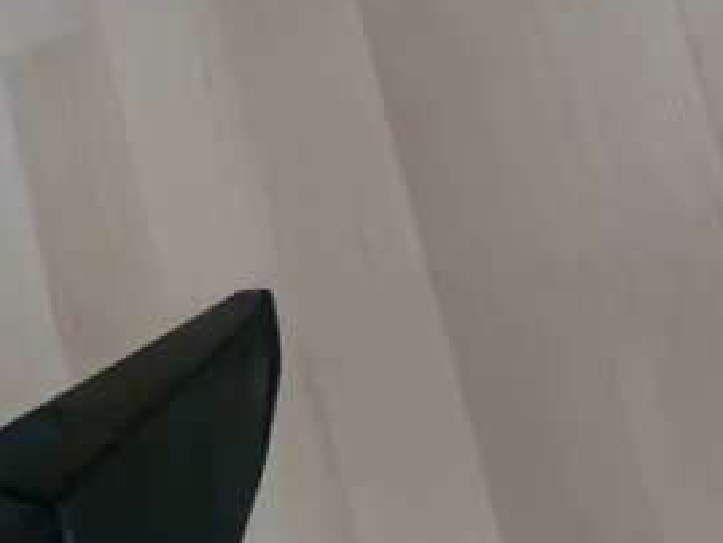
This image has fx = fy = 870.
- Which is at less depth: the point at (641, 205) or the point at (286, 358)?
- the point at (641, 205)
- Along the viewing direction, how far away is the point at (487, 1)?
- 0.256 meters
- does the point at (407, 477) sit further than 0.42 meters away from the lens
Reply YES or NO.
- NO
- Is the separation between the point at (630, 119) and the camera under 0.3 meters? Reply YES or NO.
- YES
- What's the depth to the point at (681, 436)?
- 0.242 meters
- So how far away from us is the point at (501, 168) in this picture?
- 0.258 meters
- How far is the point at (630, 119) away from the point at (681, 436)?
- 0.091 meters
